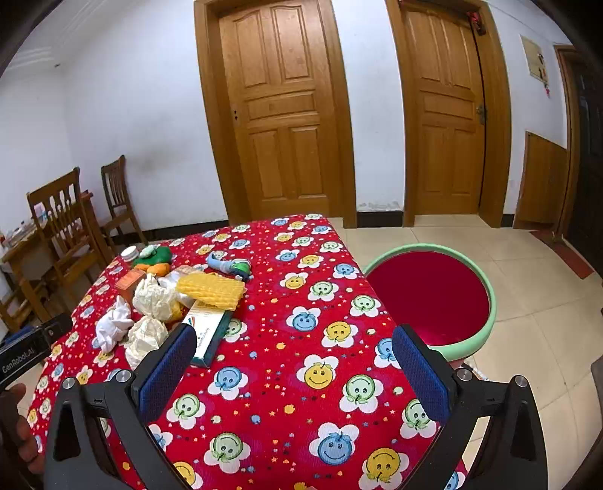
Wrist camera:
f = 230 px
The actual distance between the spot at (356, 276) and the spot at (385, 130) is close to 1.36 meters.
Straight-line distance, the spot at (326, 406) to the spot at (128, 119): 2.31 meters.
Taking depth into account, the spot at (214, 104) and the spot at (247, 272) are 1.53 meters apart.
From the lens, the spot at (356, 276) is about 0.31 meters away.
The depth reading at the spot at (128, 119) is 1.35 meters.
